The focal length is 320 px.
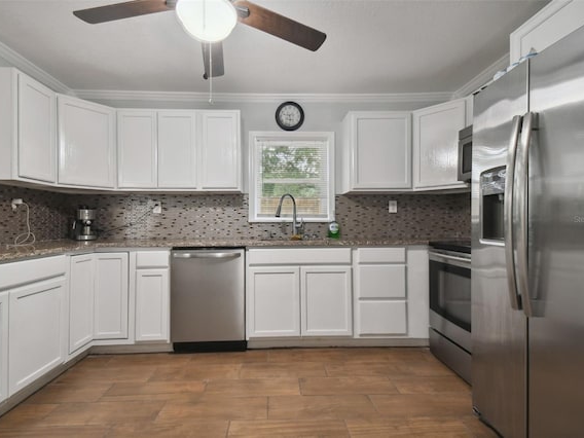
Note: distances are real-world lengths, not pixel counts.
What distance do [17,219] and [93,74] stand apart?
1.41 metres

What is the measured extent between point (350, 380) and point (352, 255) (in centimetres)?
102

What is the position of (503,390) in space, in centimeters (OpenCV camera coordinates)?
(96, 78, 150)

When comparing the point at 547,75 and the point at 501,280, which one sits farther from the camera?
the point at 501,280

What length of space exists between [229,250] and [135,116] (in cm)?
154

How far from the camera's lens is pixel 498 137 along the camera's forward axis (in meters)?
1.49

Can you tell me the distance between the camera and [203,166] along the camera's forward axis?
9.89ft

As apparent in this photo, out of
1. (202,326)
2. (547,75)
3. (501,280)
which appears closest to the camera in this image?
(547,75)

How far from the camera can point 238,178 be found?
304 cm

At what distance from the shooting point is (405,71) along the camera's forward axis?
2.93m

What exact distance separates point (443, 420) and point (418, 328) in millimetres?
1080

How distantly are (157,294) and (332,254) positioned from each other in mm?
1520

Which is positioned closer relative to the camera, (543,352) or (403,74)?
(543,352)

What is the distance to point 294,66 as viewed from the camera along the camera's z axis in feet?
9.07

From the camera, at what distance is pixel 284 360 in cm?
258

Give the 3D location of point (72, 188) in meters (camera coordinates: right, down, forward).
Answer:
(-1.91, -0.26, 2.75)

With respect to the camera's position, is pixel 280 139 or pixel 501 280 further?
pixel 280 139

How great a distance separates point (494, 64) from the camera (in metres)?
2.78

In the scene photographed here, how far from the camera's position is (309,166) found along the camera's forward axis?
137 inches

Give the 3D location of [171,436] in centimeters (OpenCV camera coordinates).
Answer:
(-62, 111, 163)

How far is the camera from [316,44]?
1.74 metres

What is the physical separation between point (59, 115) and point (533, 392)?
136 inches

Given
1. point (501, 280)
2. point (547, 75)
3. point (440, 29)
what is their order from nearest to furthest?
point (547, 75) → point (501, 280) → point (440, 29)
